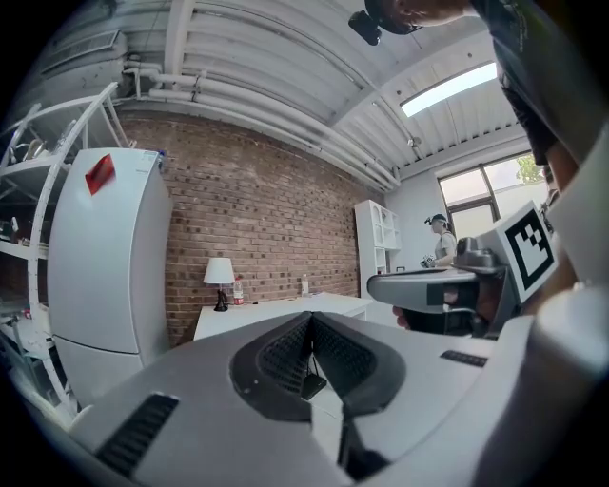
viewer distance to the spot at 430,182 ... 2.10 meters
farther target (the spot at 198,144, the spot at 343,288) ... the spot at 343,288
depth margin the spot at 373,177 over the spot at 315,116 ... 0.89 meters
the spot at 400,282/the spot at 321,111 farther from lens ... the spot at 321,111
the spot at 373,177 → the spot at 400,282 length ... 2.87 meters
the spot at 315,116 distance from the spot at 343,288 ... 2.27 meters
